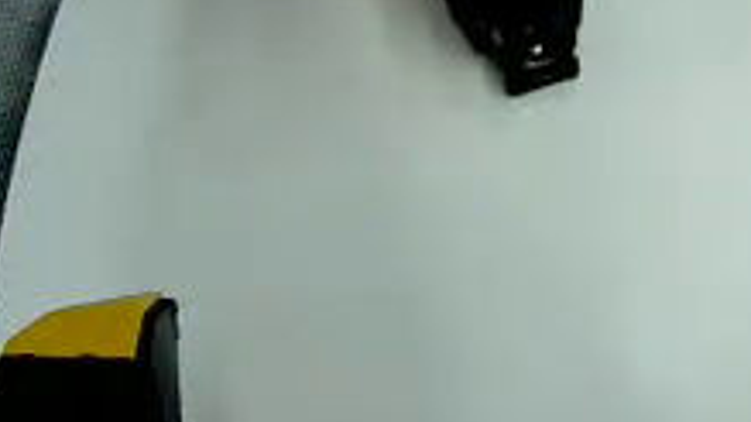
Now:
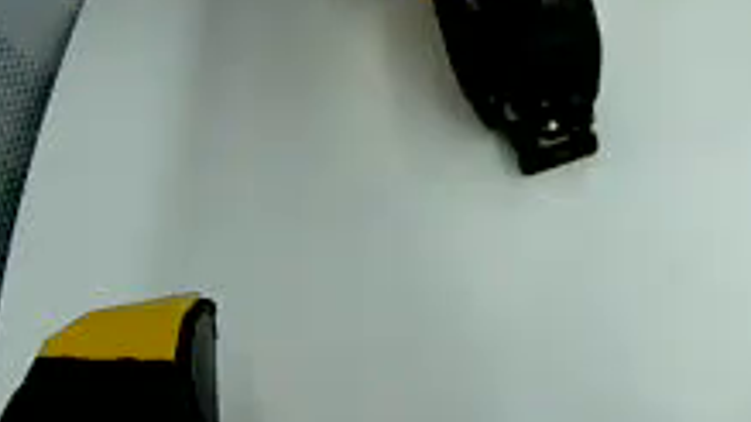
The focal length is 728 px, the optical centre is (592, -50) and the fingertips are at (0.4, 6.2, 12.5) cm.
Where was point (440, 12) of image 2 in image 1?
out of view
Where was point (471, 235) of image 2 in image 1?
[454, 161]
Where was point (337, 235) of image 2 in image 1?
[327, 158]
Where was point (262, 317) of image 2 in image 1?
[252, 242]
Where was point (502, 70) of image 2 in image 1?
out of view
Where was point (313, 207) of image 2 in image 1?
[305, 132]
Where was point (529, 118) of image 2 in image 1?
[515, 43]
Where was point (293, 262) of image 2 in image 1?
[284, 186]
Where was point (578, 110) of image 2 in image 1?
[561, 36]
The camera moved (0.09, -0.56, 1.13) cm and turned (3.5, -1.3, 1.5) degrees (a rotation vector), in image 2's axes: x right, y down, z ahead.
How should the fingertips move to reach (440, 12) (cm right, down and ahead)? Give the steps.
Match in image 1: out of view, so can't triangulate
Depth ≈ 21.0 cm
Right of the camera = (x - centre x) · depth / focal length = (440 - 592) · 21.0 / 728 = -4.4 cm
Down from the camera = (y - centre y) · depth / focal length = (12 - (-50)) · 21.0 / 728 = 1.8 cm
From the fingertips = (right, down, depth) - fingertips = (-4.4, 1.8, 21.0) - (0.4, 6.2, 12.5) = (-4.8, -4.4, 8.5) cm
If I closed now, would that point be between the fingertips? no
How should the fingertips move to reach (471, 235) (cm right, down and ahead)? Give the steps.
Match in image 1: (454, 161)
Lens distortion: too large to triangulate
Depth ≈ 19.0 cm
Right of the camera ≈ -3.4 cm
Down from the camera ≈ 7.9 cm
From the fingertips = (right, down, depth) - fingertips = (-3.4, 7.9, 19.0) - (0.4, 6.2, 12.5) = (-3.8, 1.7, 6.5) cm
If I closed now, would that point be between the fingertips? no
